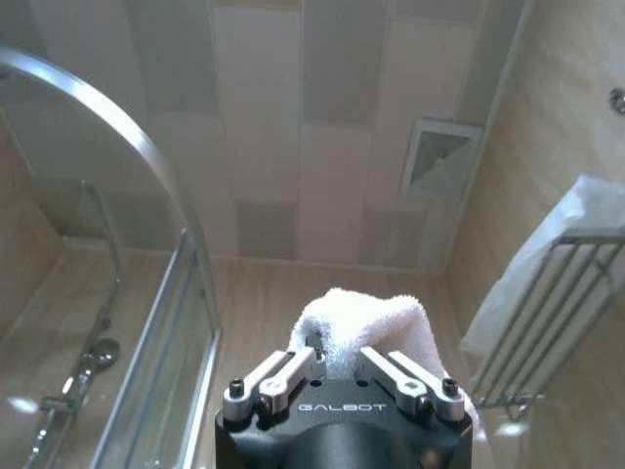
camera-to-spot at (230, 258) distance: 1.62 metres
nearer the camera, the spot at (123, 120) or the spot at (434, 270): the spot at (123, 120)
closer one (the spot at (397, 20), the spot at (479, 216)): the spot at (397, 20)
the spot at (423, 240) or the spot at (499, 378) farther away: the spot at (423, 240)
